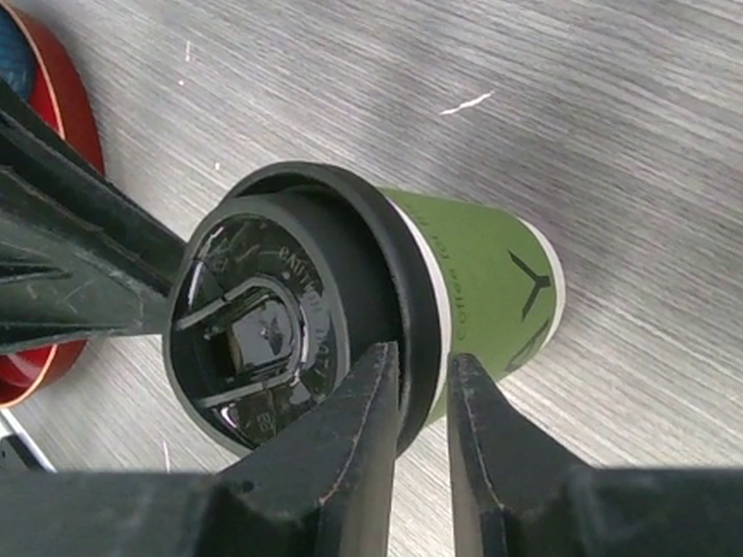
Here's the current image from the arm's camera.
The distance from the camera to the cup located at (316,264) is 15.5 cm.
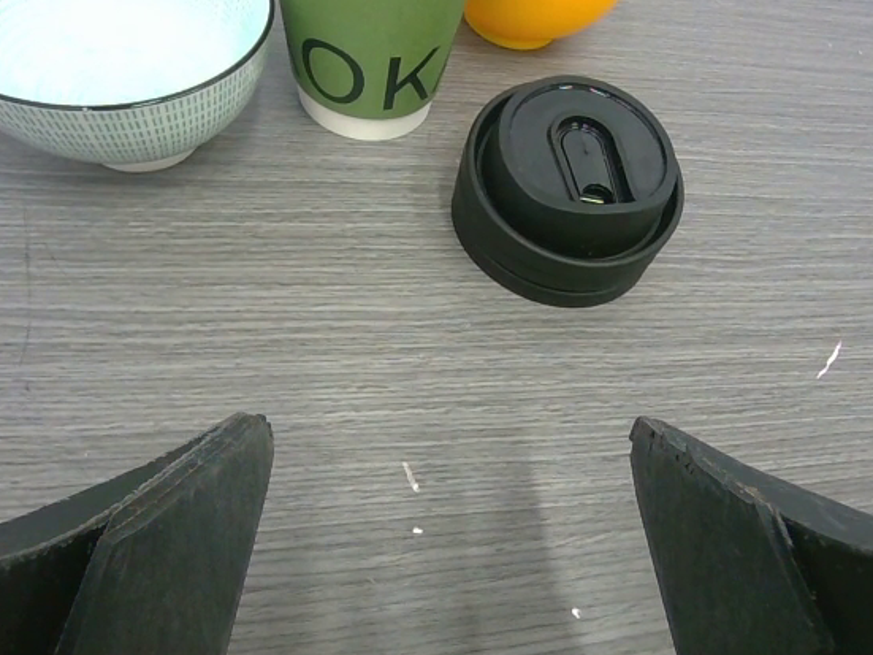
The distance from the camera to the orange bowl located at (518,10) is 28.0 cm.
